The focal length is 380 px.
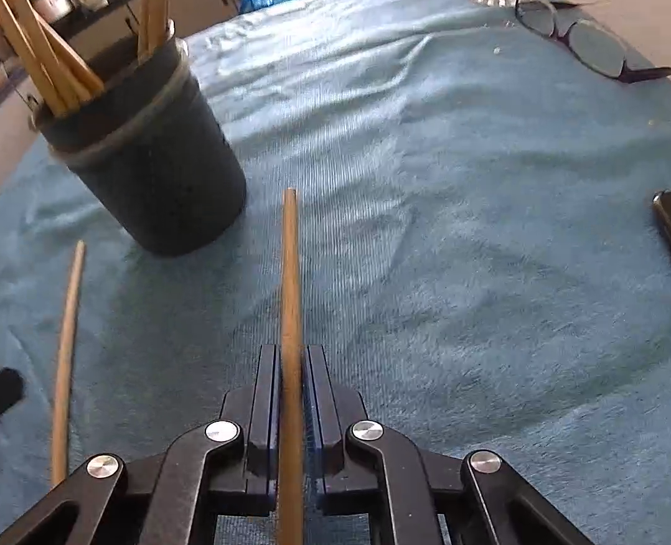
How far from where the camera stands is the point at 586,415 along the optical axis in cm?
10.6

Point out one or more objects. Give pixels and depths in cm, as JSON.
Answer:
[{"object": "dark utensil holder", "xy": [152, 163], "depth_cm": 14.5}]

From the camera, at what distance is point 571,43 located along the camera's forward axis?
218 mm

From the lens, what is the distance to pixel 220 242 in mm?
191

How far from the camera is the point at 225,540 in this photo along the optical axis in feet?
0.358

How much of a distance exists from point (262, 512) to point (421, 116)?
0.211m

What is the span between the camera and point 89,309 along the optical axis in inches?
7.36

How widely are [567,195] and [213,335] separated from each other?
0.178 m

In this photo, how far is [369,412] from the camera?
0.422ft

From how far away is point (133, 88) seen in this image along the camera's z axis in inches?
4.69

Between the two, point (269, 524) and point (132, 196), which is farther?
point (132, 196)

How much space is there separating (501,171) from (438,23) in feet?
0.634

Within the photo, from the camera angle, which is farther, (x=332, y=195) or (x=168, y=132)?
(x=332, y=195)

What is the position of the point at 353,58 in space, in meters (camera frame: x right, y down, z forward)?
(0.019, -0.166, 0.266)

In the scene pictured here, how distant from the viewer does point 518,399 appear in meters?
0.117

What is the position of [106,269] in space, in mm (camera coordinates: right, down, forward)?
(-138, -1, 202)

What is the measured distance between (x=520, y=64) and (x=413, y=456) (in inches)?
10.37

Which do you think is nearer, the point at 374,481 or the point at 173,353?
the point at 374,481
